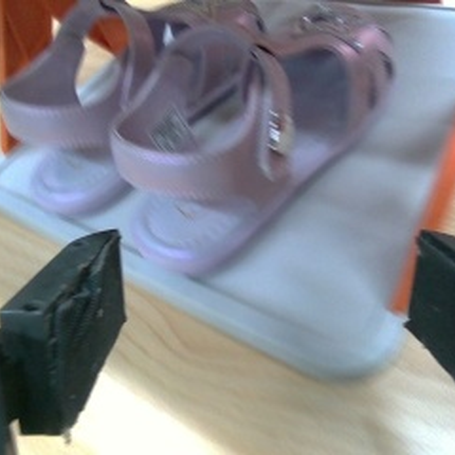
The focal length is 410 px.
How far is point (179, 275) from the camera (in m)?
0.176
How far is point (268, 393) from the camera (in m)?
0.148
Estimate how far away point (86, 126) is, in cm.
17.5
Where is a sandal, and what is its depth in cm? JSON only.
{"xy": [222, 148], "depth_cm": 14.8}
